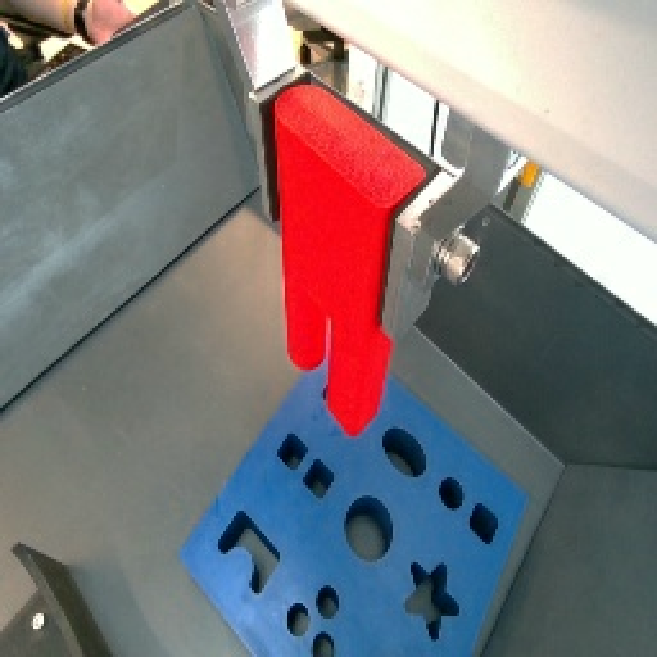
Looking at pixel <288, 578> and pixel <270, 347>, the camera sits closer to pixel <288, 578>.
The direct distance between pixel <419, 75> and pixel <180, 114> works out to 0.55 m.
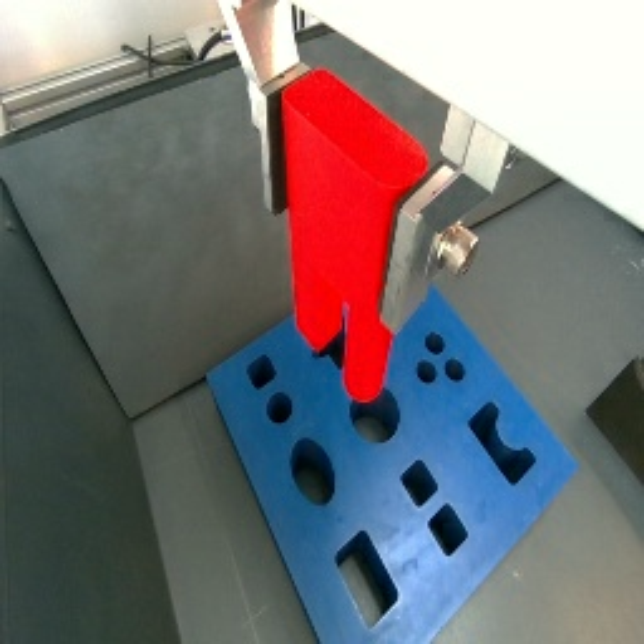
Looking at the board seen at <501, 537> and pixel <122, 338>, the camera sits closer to the board seen at <501, 537>.
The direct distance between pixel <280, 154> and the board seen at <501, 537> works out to 0.27 m.
